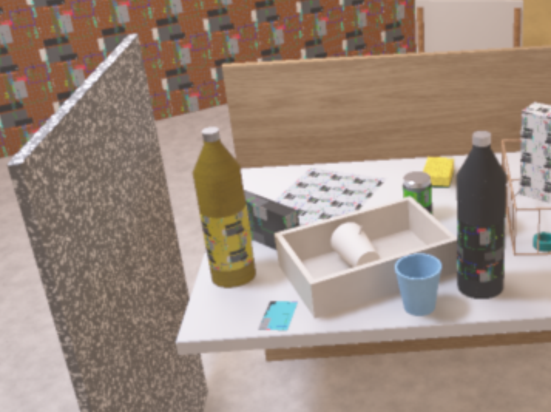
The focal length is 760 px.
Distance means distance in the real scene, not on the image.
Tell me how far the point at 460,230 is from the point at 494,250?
7.0 centimetres

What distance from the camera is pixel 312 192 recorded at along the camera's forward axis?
1.822 metres

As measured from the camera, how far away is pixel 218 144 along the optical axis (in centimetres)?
140.1

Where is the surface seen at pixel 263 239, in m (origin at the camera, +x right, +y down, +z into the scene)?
(-0.024, 0.071, 1.626)

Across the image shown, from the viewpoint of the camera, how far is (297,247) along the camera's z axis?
1.539 m

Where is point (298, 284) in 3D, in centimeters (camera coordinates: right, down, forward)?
(4.4, 14.6, 143.5)

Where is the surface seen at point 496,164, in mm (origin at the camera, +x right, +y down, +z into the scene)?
(374, -70, 1264)

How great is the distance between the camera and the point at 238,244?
4.816 feet

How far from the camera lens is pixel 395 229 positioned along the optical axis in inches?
62.99

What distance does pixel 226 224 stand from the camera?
144.1 cm

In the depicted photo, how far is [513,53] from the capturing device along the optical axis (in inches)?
74.65

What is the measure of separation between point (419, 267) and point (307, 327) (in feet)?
0.742

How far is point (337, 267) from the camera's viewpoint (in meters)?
1.517

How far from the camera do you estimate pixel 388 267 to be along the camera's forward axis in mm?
1391
